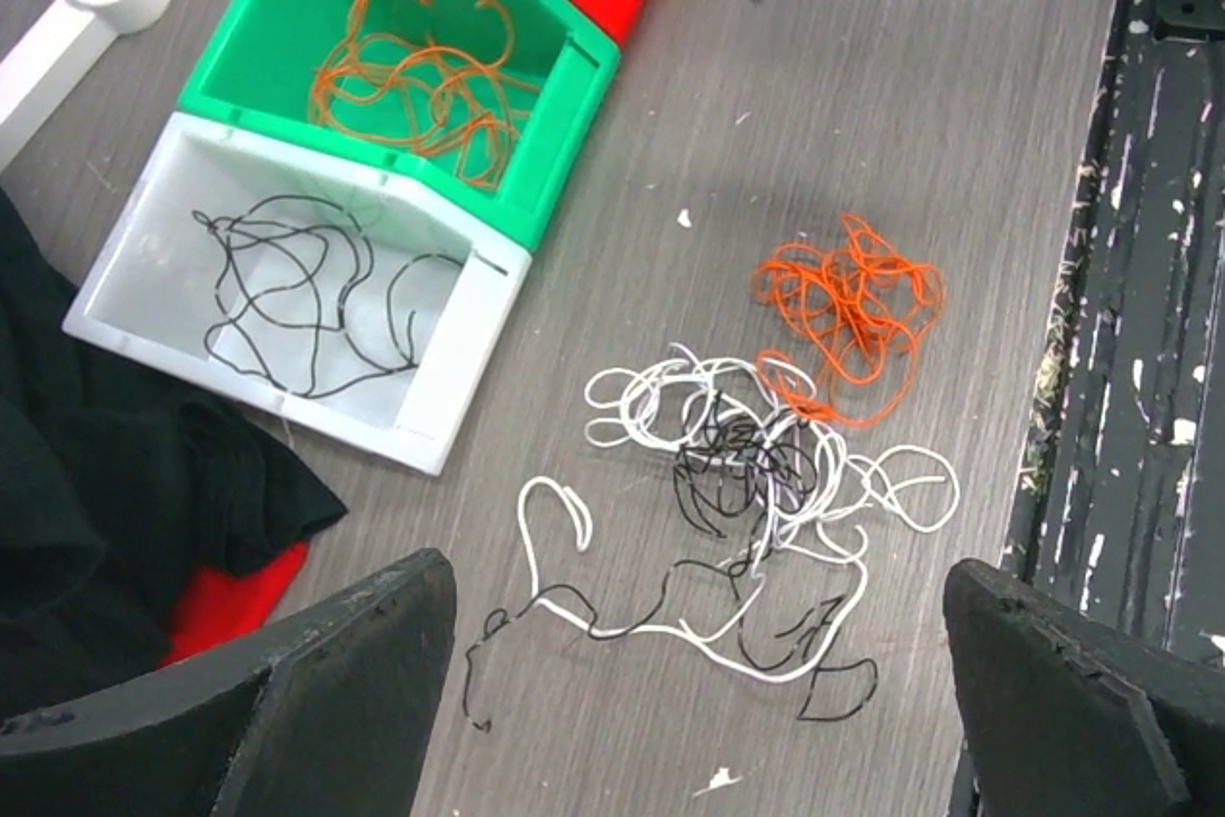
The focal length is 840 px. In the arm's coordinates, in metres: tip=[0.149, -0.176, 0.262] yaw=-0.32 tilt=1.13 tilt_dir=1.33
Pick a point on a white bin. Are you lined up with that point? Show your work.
White bin: pixel (297, 281)
Spot straight below the gripper: (792, 637)
Gap right in the image ≈ -0.257 m
Gap up in the image ≈ 0.187 m
Image right, in the arm's axes = (cos(yaw), sin(yaw)) = (cos(-0.32), sin(-0.32)) = (0.949, -0.315)
Image up, in the arm's axes = (-sin(yaw), cos(yaw)) = (0.315, 0.949)
Move = gap right * image right + gap up * image up = -0.257 * (0.949, -0.315) + 0.187 * (0.315, 0.949) = (-0.185, 0.258) m
Target = tip + move = (0.149, -0.176) + (-0.185, 0.258) = (-0.036, 0.082) m
Length of the move = sqrt((-0.185)^2 + 0.258^2) = 0.317 m
Lined up (within 0.02 m)? 0.317 >= 0.02, so no
